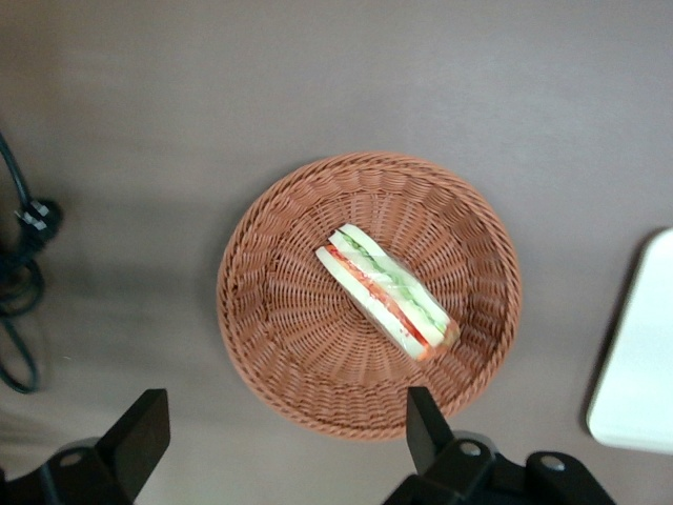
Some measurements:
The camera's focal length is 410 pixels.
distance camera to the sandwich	0.349 m.
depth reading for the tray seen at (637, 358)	0.465 m.
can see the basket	True.
